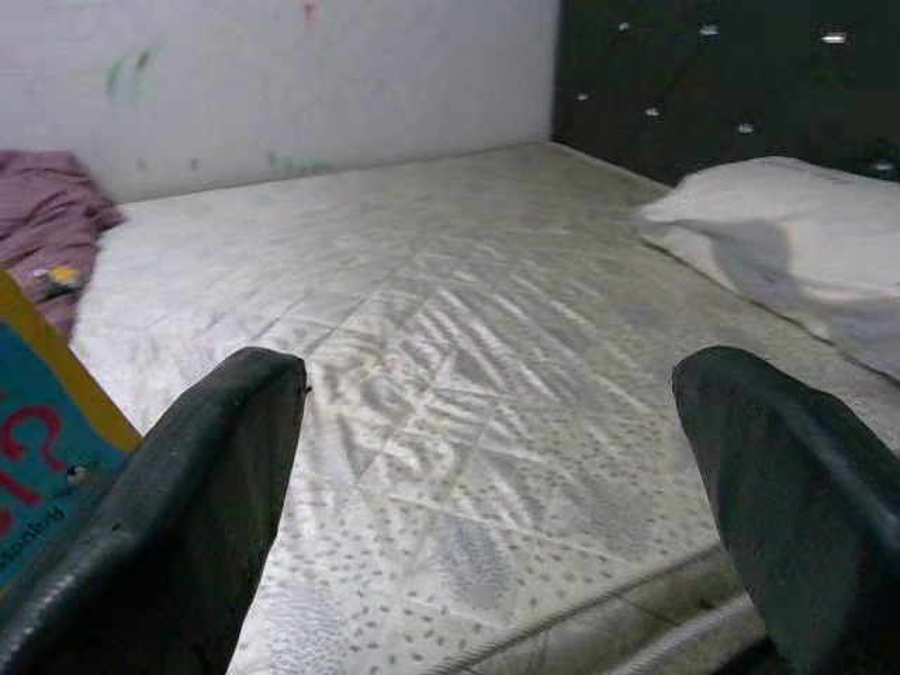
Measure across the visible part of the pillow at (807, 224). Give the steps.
Physical span ≈ 24.7 cm
Endpoints: (764, 305), (837, 171)
Span in the image = √((837 − 764)² + (305 − 171)²) = 153 px
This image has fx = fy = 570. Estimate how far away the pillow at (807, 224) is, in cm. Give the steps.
Distance from the camera = focal length × physical span / span in the image = 570 × 24.7 / 153 = 92.0 cm
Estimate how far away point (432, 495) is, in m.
0.588
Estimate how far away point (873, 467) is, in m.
0.065
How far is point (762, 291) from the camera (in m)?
0.893
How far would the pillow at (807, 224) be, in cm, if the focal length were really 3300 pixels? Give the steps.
Distance from the camera = focal length × physical span / span in the image = 3300 × 24.7 / 153 = 532.7 cm
